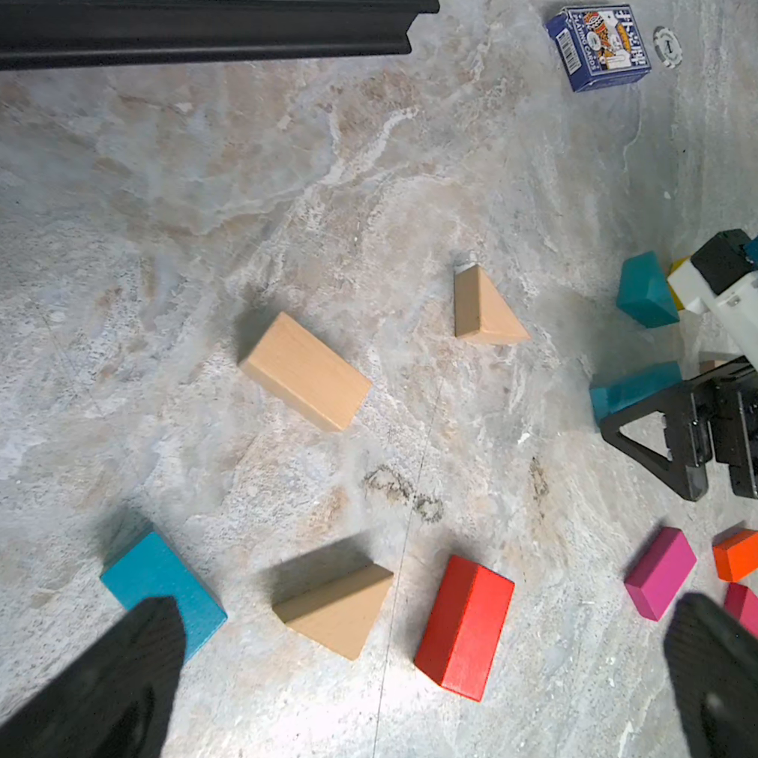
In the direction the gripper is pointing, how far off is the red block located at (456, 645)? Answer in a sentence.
In the pointing direction, the distance still to close between the jaws and the red block located at (456, 645) is 10.4 centimetres.
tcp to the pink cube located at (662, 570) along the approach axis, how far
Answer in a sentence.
Measured along the approach axis, the fingertips are short of the pink cube located at (662, 570) by 18.7 centimetres.
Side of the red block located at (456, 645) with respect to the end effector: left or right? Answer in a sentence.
Measured against the claw, the red block located at (456, 645) lies right.
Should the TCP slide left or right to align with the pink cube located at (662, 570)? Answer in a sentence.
The pink cube located at (662, 570) is positioned to the gripper's right.
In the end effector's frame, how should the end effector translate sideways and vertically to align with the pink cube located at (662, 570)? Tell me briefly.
Shift 17.4 centimetres right and 21.8 centimetres down.
